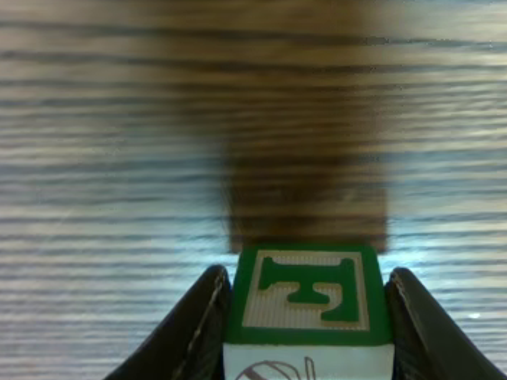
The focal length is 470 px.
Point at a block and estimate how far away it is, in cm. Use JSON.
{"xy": [307, 328], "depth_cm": 8.0}
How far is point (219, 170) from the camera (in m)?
0.10
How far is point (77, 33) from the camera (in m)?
0.09
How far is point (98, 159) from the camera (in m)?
0.10
